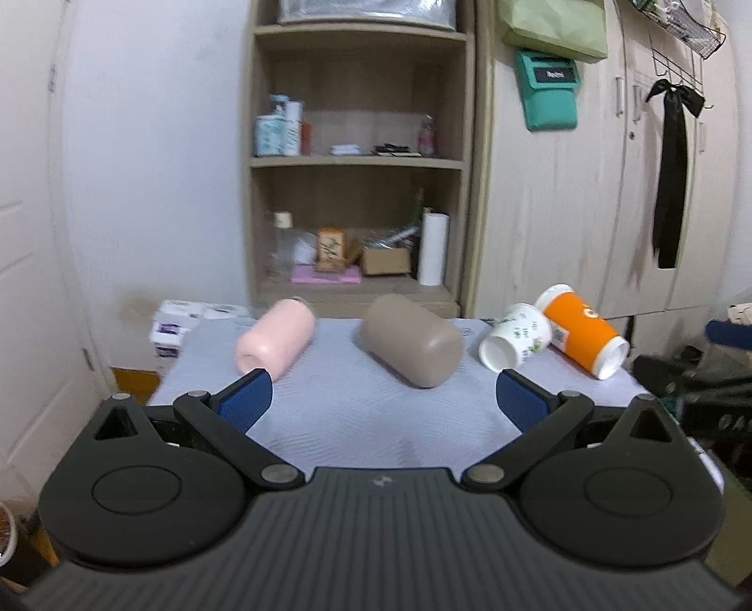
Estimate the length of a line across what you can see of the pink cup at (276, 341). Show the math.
Actual size ≈ 6.2 cm
Endpoints: (256, 321), (295, 361)
Size in the image = √((295 − 256)² + (361 − 321)²) = 56 px
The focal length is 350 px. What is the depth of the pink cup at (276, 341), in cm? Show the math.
Depth = focal length × actual size ÷ size in the image = 350 × 6.2 ÷ 56 = 38.8 cm
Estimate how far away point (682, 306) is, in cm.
90.8
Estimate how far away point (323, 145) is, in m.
0.92
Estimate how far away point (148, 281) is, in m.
1.06
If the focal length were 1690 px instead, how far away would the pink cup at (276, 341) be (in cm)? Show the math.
Depth = focal length × actual size ÷ size in the image = 1690 × 6.2 ÷ 56 = 187.1 cm
